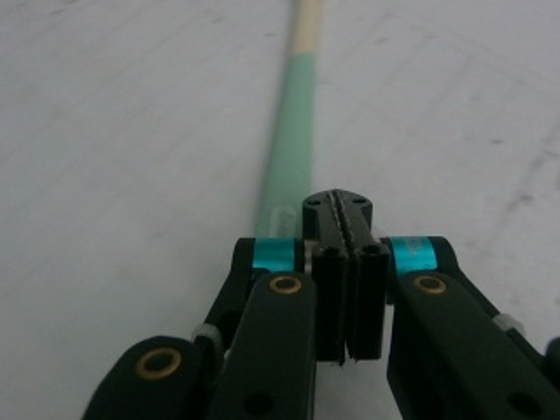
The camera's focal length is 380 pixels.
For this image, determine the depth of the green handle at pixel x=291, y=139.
Roughly 12.9 cm.
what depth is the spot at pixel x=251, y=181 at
Roughly 12.0 cm.
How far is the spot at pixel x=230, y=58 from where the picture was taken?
Roughly 14.5 cm.
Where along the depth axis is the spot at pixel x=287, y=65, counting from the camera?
Roughly 14.4 cm.
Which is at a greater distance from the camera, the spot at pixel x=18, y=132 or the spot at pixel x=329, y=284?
The spot at pixel x=18, y=132.
